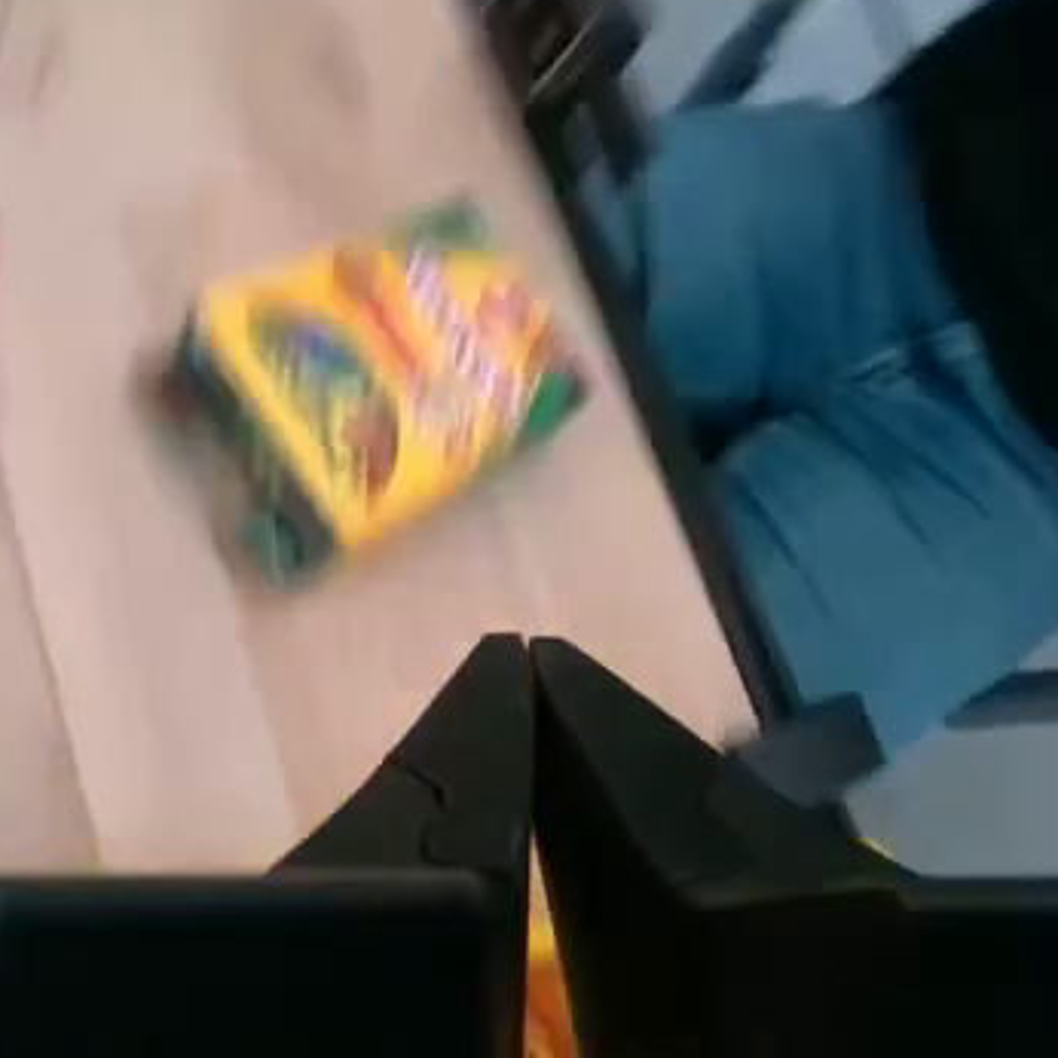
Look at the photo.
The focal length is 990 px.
Question: is the crayon box thinner than 20 cm across
Return a boolean.
Answer: true

Question: Let me know the depth of the crayon box. Tell me briefly.
Answer: Estimated at 25.6 cm.

